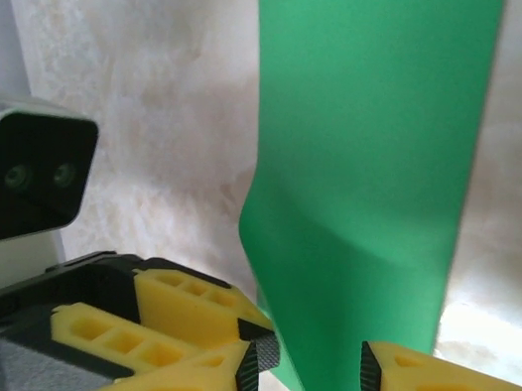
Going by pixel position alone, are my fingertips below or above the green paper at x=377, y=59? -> below
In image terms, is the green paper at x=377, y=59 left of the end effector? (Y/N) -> N
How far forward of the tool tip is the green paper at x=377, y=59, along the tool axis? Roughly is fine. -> 6 centimetres
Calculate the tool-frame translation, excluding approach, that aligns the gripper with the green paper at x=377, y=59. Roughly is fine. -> 2 centimetres right, 6 centimetres up
